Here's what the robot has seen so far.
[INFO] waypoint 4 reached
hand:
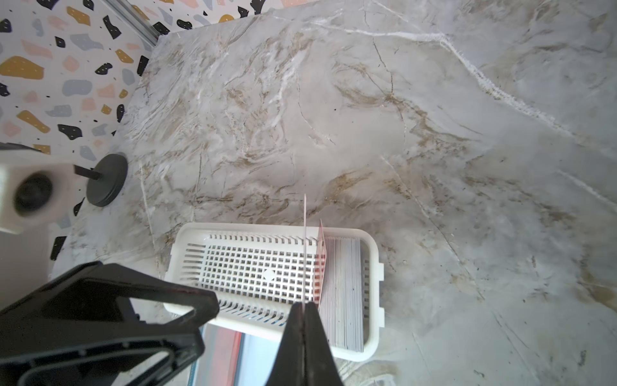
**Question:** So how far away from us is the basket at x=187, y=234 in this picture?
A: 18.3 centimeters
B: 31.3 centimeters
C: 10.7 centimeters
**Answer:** B

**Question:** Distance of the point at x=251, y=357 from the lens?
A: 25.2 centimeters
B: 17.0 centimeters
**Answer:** A

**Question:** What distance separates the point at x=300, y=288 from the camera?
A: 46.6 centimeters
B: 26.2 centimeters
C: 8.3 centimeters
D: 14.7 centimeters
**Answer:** B

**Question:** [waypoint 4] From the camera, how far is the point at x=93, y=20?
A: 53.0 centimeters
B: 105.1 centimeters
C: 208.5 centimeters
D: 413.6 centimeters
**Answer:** A

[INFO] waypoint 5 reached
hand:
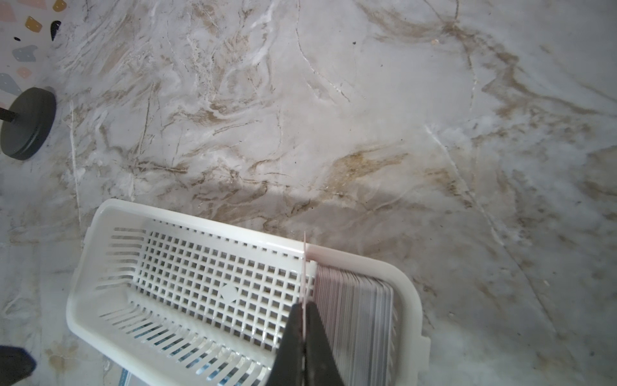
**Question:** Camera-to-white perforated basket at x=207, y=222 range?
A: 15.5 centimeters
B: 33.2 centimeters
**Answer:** A

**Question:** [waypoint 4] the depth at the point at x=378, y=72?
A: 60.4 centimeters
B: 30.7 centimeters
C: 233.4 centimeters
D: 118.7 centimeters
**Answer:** B

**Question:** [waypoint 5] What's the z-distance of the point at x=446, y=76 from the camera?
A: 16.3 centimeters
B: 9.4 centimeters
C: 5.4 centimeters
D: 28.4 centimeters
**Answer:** A

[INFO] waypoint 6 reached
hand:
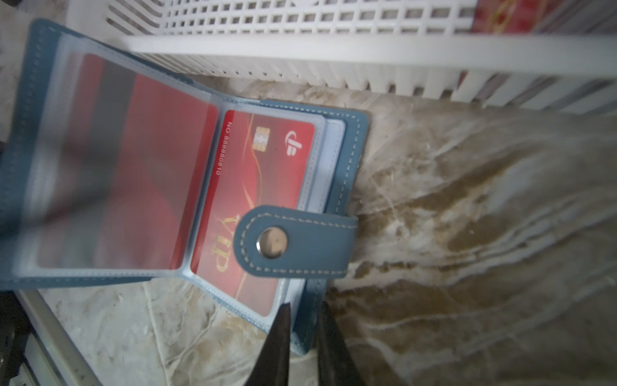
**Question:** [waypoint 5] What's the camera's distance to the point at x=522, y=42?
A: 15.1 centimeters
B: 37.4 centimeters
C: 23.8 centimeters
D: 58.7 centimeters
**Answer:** A

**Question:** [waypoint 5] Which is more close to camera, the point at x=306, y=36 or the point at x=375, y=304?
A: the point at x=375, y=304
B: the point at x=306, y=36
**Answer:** A

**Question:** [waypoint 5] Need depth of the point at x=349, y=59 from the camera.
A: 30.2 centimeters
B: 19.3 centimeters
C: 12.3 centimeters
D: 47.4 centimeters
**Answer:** B

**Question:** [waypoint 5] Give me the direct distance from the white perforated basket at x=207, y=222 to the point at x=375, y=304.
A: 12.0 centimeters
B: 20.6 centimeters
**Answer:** A

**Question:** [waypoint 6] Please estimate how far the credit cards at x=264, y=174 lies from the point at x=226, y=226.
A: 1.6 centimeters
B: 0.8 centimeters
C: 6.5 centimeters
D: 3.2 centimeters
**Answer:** D

